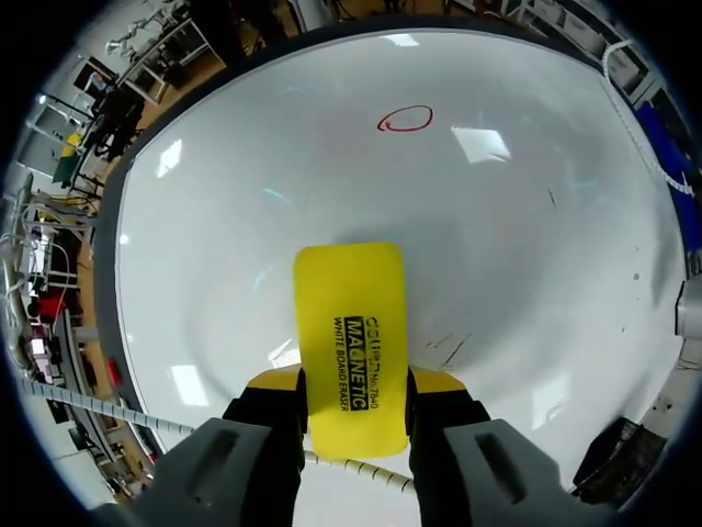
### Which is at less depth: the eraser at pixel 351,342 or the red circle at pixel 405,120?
The eraser

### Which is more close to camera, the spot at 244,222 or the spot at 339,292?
The spot at 339,292

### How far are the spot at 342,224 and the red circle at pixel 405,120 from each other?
90mm

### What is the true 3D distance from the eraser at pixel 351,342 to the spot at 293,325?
56mm

